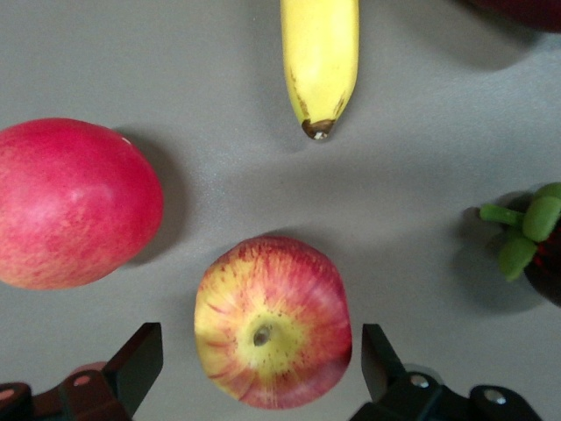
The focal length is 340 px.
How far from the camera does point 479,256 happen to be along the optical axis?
188 millimetres

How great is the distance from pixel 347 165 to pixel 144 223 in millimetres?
108

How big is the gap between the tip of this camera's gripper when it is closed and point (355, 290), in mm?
62

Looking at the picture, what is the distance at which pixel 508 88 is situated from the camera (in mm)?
179

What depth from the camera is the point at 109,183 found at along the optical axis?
135 millimetres

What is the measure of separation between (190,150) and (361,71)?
103 mm

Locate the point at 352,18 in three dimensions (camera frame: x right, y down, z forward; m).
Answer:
(0.031, -0.088, 0.151)

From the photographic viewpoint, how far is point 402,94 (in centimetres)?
18.2

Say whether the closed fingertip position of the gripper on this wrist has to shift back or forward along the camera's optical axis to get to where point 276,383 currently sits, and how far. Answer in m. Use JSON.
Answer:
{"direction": "back", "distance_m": 0.035}

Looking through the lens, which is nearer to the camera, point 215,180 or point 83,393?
point 83,393

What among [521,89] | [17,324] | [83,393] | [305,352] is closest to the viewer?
[83,393]

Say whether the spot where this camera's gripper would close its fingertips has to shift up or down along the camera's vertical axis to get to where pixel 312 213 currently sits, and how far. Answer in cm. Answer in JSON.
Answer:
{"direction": "up", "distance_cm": 6.3}

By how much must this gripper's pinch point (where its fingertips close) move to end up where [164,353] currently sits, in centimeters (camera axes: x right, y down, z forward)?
(-6.0, 2.0, 3.6)

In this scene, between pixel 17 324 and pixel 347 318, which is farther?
pixel 17 324

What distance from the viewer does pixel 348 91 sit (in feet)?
0.523

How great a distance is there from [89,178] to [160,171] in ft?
0.202

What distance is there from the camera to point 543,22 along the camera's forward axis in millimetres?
148

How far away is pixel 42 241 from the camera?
12.4 centimetres

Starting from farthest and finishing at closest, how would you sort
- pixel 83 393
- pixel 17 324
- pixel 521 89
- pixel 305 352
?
pixel 17 324 > pixel 521 89 > pixel 305 352 > pixel 83 393

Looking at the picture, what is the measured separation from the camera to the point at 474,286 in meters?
0.189

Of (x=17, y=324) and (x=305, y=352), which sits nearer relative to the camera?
(x=305, y=352)

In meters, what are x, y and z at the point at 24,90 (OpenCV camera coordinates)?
(-0.144, -0.069, 0.188)

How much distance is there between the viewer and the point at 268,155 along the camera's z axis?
0.188 m

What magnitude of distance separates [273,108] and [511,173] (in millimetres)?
135

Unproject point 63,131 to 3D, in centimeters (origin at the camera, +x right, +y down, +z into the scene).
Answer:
(-8.7, -3.3, 13.4)

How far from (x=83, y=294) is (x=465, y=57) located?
0.251m

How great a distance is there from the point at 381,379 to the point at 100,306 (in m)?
0.163
